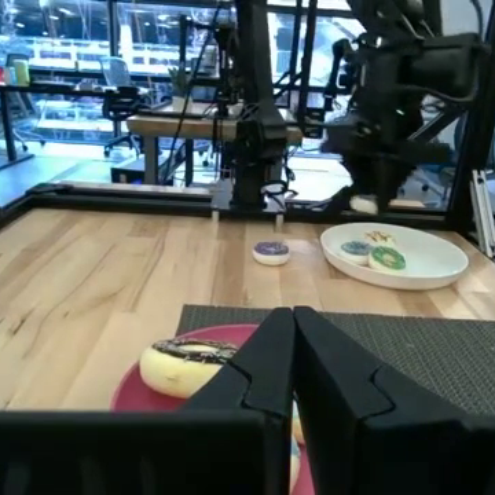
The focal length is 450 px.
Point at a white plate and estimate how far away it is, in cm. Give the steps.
Pixel: (436, 260)
Edge pixels: (322, 245), (464, 268)
Size in pixels = sqrt((464 - 322)**2 + (268 - 245)**2) = 144 px
True size ~ 18.6 cm
Distance from the camera = focal length * true size / size in pixels = 450 * 18.6 / 144 = 58.1 cm
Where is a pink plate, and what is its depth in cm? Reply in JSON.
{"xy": [134, 398], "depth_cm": 31.0}
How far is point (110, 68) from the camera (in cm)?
348.1
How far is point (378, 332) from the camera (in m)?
0.45
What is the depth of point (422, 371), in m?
0.39
